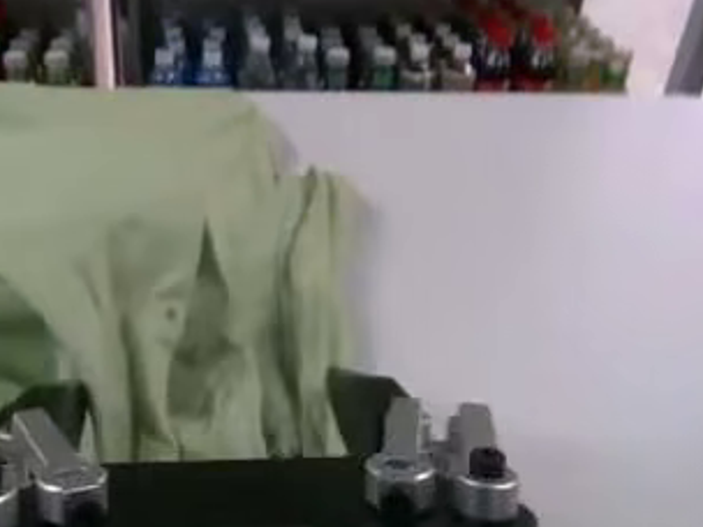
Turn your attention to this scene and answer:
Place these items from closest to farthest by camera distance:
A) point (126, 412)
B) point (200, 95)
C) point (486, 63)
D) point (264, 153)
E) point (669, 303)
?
point (126, 412)
point (669, 303)
point (264, 153)
point (200, 95)
point (486, 63)

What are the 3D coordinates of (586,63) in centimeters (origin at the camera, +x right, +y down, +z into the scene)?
(39.7, -34.5, 140.3)

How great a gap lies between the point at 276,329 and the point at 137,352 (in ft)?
0.190

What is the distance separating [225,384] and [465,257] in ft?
0.468

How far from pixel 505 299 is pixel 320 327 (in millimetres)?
90

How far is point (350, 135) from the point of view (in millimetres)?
463

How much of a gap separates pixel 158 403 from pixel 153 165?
0.192 metres

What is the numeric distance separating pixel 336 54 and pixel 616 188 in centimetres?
94.8

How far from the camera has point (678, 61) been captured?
125.3 centimetres

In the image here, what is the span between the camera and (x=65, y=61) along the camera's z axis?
48.56 inches

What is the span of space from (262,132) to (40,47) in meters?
1.051

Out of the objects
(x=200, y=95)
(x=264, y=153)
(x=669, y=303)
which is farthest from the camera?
(x=200, y=95)

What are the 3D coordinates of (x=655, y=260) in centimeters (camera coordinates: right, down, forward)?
(13.7, -0.1, 37.6)

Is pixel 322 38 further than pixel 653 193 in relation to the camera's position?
Yes

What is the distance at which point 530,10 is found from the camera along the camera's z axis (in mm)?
1527

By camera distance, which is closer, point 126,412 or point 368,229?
point 126,412

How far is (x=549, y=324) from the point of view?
1.061 feet

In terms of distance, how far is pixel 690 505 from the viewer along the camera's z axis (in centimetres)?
24.9

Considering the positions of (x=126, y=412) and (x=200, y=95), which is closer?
(x=126, y=412)

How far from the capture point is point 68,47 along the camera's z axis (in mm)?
1279

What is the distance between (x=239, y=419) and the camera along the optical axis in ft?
0.827

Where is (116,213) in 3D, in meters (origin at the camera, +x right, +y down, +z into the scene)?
(-0.109, -0.023, 0.344)

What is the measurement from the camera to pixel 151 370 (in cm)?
25.2
